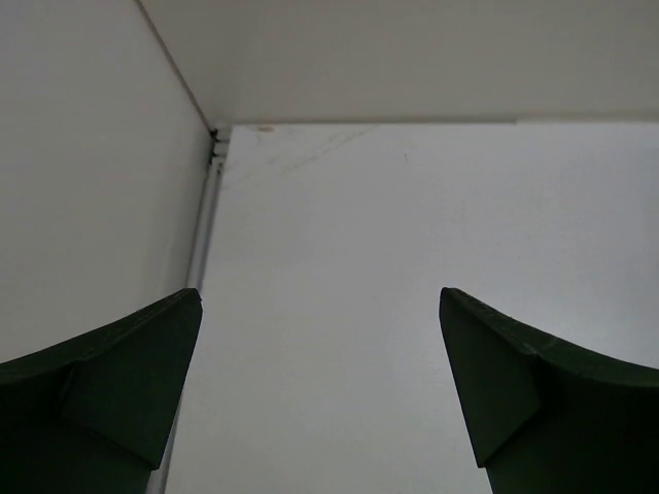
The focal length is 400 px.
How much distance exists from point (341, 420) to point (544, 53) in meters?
0.540

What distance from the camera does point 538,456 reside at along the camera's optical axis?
0.078 metres

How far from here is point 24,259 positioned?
34.0 cm

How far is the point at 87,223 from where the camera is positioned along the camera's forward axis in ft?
1.366

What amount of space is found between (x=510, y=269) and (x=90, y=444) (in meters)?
0.557

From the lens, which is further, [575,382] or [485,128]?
[485,128]

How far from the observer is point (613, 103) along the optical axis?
59.1 centimetres

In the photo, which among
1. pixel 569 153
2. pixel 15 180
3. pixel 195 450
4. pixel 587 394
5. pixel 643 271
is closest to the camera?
pixel 587 394

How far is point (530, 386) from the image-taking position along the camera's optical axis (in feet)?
0.261

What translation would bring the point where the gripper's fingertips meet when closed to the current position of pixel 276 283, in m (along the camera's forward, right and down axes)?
(0.425, -0.074, 0.027)

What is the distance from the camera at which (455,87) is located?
58.5cm

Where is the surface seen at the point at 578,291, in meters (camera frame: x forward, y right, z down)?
(0.535, 0.329, 0.052)

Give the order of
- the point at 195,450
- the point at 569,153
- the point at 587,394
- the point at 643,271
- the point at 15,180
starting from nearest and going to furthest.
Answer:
the point at 587,394 < the point at 15,180 < the point at 195,450 < the point at 643,271 < the point at 569,153

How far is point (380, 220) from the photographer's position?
0.597 m

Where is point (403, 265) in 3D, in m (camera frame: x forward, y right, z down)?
(0.568, 0.099, 0.017)

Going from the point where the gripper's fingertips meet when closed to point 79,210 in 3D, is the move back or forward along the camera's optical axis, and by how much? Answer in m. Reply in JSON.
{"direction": "forward", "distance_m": 0.256}

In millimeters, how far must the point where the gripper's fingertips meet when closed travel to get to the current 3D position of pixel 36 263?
329

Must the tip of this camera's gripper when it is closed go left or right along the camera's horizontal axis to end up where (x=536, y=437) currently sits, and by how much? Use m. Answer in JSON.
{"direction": "right", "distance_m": 0.046}

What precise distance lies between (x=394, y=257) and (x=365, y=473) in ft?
0.914

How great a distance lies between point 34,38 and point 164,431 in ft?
1.270

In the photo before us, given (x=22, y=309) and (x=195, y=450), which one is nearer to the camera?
(x=22, y=309)

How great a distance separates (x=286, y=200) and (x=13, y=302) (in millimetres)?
371

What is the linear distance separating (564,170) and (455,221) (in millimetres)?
190

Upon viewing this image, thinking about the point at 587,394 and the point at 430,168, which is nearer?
the point at 587,394

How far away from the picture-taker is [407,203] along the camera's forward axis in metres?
0.604

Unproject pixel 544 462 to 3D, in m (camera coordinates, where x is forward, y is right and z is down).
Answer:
(0.077, 0.041, 0.040)

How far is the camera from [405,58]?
21.39 inches
